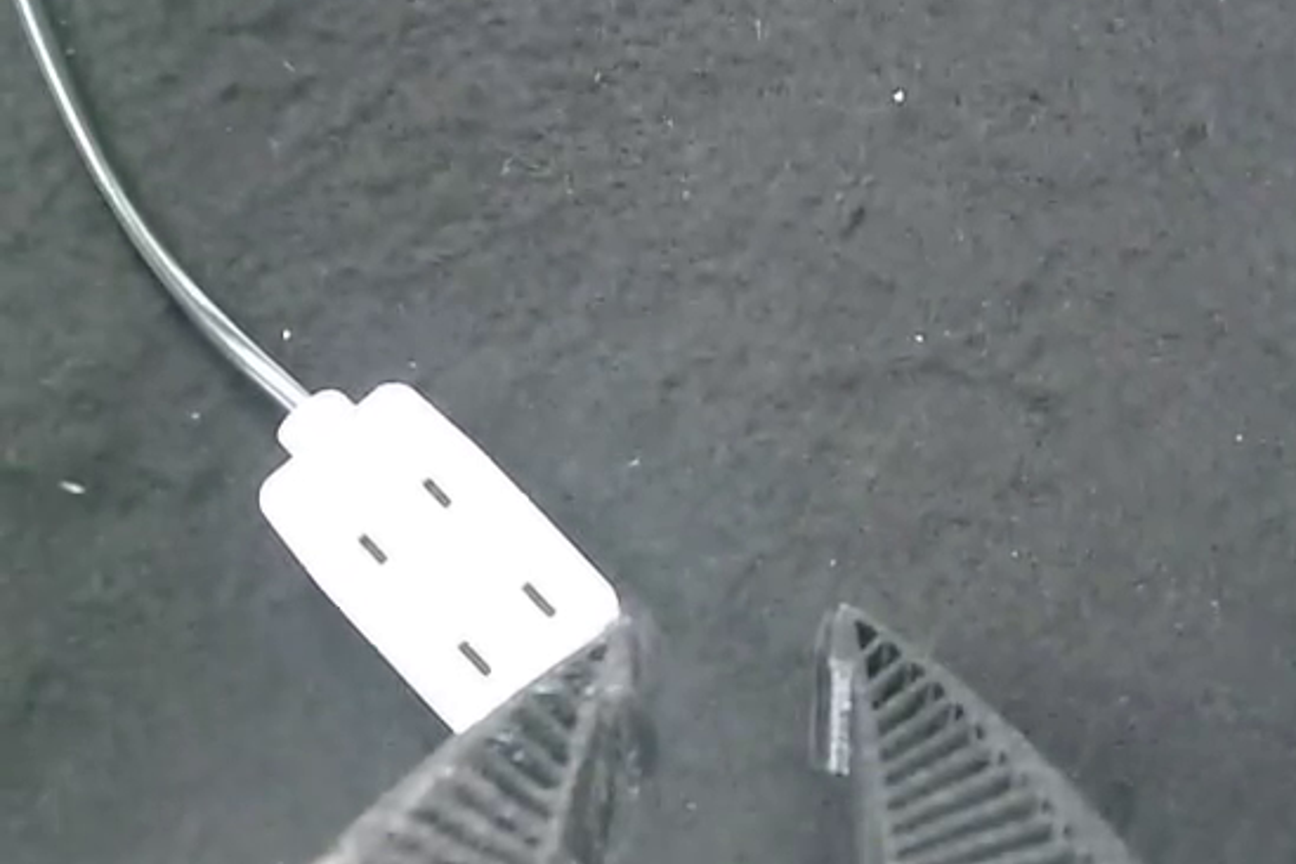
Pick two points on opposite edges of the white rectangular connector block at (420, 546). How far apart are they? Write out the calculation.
Actual span ≈ 2.9 cm
Edges: (348, 615), (499, 473)
Span in pixels = sqrt((499 - 348)^2 + (615 - 473)^2) = 207 px
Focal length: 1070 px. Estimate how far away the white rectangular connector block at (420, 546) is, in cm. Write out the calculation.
Distance = focal length * actual span / span in pixels = 1070 * 2.9 / 207 = 15.0 cm
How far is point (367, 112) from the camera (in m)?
0.182
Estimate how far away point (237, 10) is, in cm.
18.2
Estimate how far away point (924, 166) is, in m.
0.190
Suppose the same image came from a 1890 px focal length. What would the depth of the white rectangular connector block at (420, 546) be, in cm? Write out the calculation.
Distance = focal length * actual span / span in pixels = 1890 * 2.9 / 207 = 26.5 cm
